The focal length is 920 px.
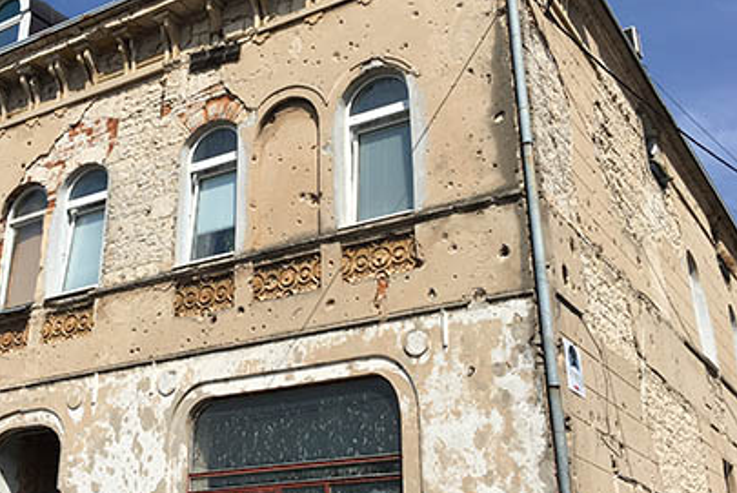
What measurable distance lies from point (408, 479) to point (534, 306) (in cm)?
185

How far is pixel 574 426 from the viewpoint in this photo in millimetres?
7862

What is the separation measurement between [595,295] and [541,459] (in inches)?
99.6

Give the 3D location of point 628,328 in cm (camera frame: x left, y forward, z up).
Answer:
(-285, 1030, -90)

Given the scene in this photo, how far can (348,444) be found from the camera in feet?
28.1

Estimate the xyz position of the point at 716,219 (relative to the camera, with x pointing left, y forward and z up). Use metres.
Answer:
(-6.28, 17.08, 0.50)

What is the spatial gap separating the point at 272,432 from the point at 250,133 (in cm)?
343

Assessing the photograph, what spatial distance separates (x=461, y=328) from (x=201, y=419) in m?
3.05

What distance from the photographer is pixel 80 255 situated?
11447 millimetres

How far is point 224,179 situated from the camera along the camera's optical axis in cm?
1063

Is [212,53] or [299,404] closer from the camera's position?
[299,404]

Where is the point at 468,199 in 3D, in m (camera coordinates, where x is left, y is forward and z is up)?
(-0.94, 8.69, 0.44)

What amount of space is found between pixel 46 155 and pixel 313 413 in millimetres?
5716

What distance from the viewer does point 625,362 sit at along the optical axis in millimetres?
9840

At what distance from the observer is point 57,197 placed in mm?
11687

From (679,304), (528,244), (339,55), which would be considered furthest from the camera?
(679,304)

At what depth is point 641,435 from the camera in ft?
31.9

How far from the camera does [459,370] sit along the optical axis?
8143 mm

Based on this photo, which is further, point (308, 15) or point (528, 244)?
point (308, 15)

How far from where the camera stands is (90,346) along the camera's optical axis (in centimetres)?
1042

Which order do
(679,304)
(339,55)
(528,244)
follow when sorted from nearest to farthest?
(528,244), (339,55), (679,304)

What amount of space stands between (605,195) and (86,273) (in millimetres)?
6348

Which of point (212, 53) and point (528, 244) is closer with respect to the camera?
point (528, 244)
